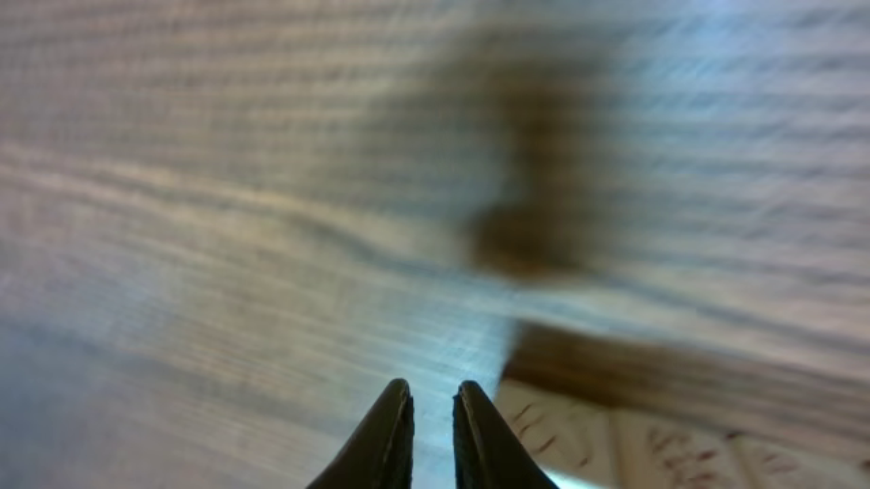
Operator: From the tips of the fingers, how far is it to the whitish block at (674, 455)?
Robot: It measures 2.5 in.
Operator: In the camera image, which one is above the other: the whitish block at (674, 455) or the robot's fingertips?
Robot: In the camera image, the robot's fingertips are above the whitish block at (674, 455).
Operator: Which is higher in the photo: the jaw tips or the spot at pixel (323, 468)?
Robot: In the photo, the jaw tips appear higher than the spot at pixel (323, 468).
